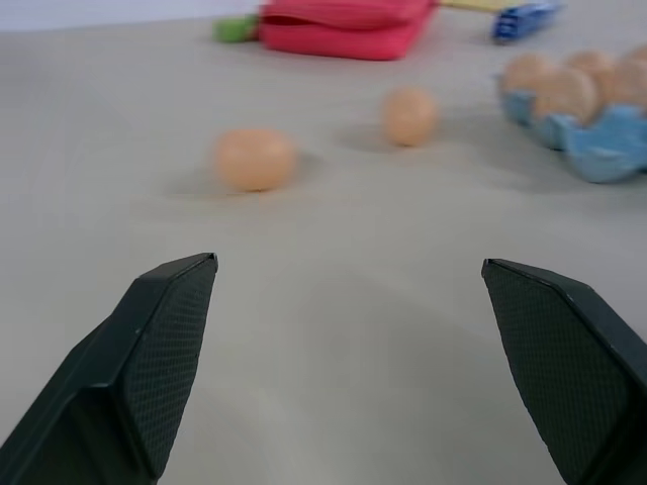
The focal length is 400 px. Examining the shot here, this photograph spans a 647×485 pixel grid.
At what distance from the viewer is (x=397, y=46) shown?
0.429m

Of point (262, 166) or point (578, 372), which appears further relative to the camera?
point (262, 166)

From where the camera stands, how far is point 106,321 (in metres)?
0.065

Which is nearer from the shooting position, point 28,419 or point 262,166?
point 28,419

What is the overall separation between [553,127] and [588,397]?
249 millimetres

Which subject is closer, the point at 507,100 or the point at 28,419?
the point at 28,419

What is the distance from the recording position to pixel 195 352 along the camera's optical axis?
8.6cm

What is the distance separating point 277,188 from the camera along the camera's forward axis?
0.244m

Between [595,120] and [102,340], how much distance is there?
0.303 metres

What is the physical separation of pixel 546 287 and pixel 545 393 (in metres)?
0.020

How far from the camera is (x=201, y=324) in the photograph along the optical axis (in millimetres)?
91

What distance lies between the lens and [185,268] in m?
0.083

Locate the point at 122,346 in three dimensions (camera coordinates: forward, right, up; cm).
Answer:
(6.1, -3.1, -1.6)

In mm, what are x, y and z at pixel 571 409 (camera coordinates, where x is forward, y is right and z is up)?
(68, 43, -29)

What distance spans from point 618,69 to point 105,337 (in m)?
0.350

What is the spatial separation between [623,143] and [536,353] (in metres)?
0.227

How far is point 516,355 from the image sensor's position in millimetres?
86

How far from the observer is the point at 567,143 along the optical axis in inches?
9.88

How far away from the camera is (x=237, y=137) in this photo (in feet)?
0.744

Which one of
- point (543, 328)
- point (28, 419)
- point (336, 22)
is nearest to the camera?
point (28, 419)

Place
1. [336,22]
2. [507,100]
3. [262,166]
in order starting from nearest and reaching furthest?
[262,166]
[507,100]
[336,22]

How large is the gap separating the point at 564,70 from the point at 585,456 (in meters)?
0.288

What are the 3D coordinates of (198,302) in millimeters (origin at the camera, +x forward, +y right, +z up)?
(88, -27, -13)
